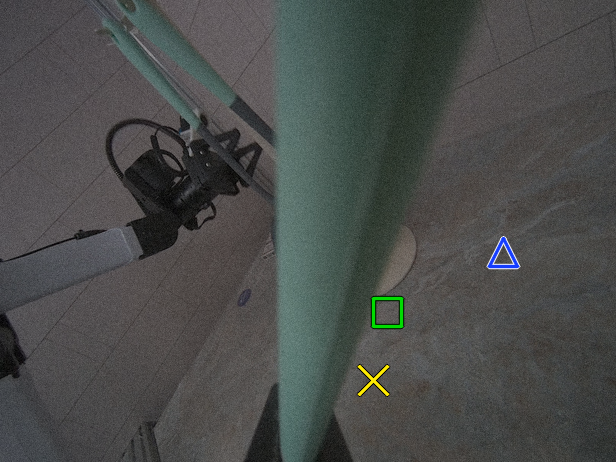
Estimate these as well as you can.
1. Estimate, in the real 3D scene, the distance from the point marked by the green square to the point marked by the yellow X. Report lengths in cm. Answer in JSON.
{"answer_cm": 8.5}
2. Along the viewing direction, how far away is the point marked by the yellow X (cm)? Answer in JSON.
{"answer_cm": 31.2}
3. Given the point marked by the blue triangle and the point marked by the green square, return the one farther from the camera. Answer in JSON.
{"answer": "point marked by the green square"}
